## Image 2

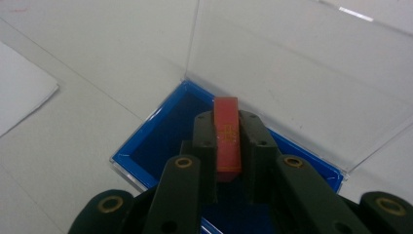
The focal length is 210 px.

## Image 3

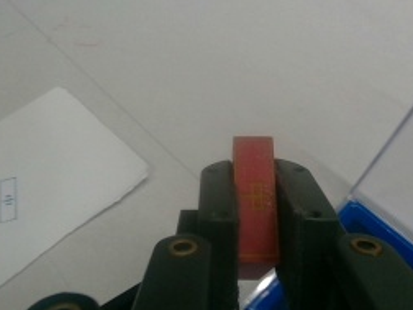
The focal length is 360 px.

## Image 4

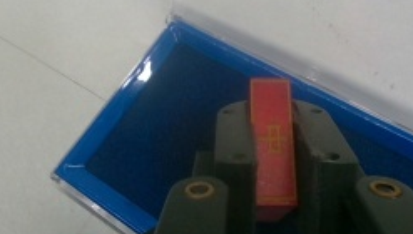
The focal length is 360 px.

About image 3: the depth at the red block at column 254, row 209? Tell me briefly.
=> Maybe 91mm.
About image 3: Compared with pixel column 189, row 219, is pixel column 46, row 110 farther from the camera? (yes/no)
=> yes
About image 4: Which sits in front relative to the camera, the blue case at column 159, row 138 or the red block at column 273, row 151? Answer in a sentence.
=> The red block is closest.
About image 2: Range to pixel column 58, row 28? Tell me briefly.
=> Maybe 229mm.
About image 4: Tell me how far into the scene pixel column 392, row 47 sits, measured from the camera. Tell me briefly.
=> 160mm.
